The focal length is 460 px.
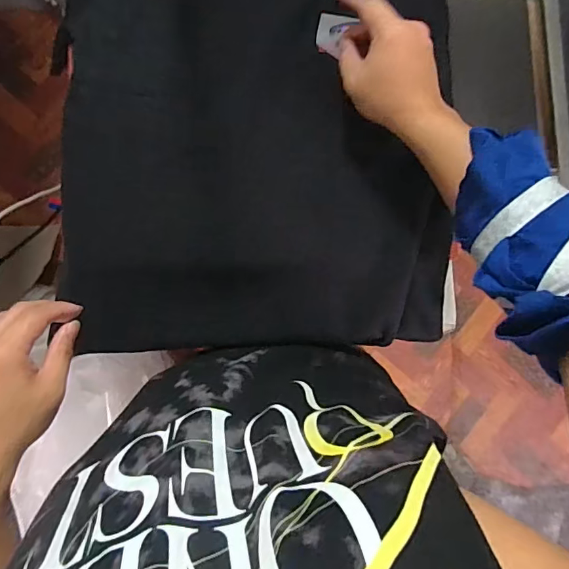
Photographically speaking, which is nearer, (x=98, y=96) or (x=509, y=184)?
(x=509, y=184)

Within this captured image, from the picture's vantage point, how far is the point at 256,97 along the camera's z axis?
0.474m

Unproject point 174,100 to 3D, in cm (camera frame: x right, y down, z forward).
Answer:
(-11.6, -19.4, 46.0)

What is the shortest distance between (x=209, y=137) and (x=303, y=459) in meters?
0.334

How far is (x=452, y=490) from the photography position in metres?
0.225

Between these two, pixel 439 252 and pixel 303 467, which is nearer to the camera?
pixel 303 467

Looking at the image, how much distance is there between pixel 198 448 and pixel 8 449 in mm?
154

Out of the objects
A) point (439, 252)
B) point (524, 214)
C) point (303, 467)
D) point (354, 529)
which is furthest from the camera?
point (439, 252)

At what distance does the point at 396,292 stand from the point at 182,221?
0.774 ft

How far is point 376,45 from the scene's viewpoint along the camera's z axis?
386mm

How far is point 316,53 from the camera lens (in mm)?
466

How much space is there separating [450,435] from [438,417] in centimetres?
7.0

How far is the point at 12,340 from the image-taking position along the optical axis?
0.350 metres

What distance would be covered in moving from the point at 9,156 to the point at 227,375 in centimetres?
134.7

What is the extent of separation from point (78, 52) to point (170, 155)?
5.23 inches

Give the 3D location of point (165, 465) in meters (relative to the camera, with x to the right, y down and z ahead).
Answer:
(-0.072, 0.106, 0.286)

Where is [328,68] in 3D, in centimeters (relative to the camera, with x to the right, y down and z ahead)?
(4.6, -23.0, 46.6)

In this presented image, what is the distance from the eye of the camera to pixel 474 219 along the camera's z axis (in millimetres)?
354

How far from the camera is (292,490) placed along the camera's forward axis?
25.3 cm

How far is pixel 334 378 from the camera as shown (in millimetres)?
435

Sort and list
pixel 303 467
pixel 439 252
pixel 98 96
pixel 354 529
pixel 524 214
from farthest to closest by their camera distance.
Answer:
pixel 439 252 > pixel 98 96 > pixel 524 214 > pixel 303 467 > pixel 354 529

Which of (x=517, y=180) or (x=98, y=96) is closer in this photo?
(x=517, y=180)

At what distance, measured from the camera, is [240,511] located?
0.265m
